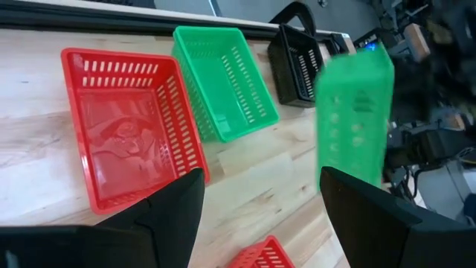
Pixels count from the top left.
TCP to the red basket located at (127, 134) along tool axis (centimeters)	16.4
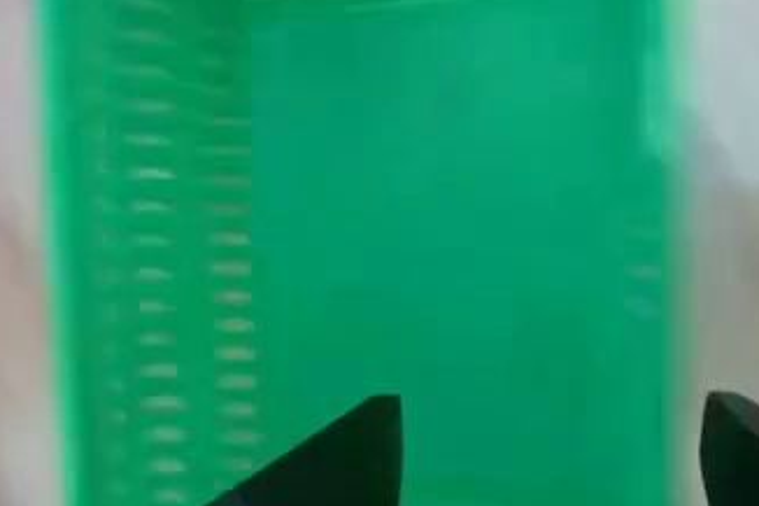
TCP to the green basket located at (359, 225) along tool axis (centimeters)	10.7
